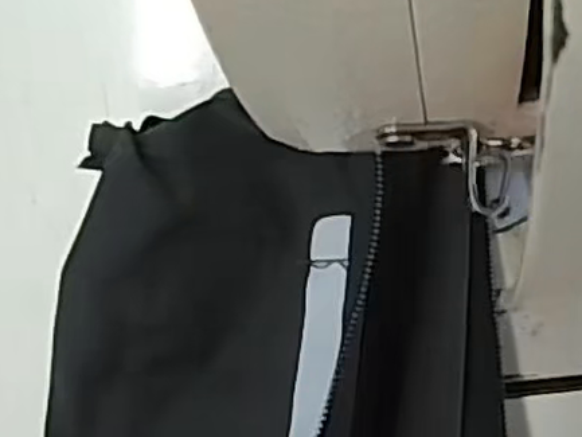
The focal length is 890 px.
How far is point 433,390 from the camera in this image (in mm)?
274

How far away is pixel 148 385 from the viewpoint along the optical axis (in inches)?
11.30

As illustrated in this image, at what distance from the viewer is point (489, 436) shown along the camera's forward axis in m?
0.268

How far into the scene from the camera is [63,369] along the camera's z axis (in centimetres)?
30.4

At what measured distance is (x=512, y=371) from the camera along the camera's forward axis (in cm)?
29.3

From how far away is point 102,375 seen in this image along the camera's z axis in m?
0.291
